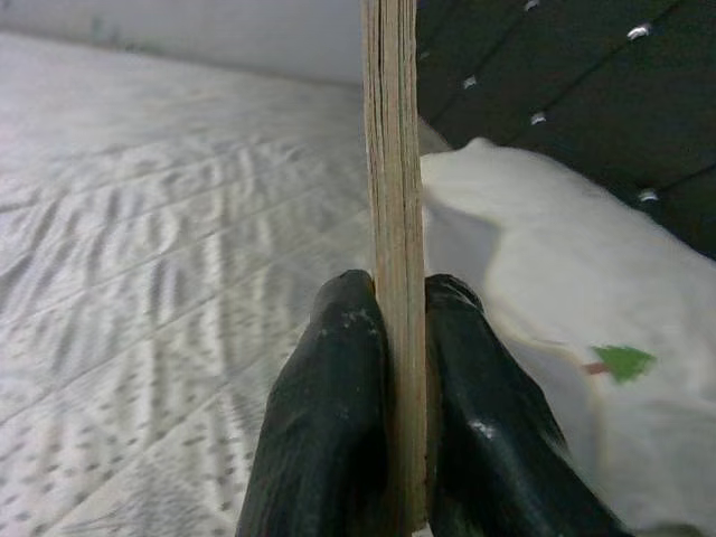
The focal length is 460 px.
The camera sees the spot at [252, 237] at a depth of twenty-five inches.
Depth-wise, of the spot at [620, 67] and the spot at [595, 231], the nearer is the spot at [595, 231].
Seen from the camera, the spot at [234, 302] lies at a depth of twenty-one inches.
The distance between the lens and the spot at [602, 66] is twenty-eight inches.
The camera is separated from the spot at [520, 191] by twenty-three inches.
In the real scene, the spot at [595, 231] and the spot at [620, 67] are separated by fourteen inches, point to point.
The estimated distance from the spot at [90, 209] to the spot at [602, 66] is thirty-one inches.
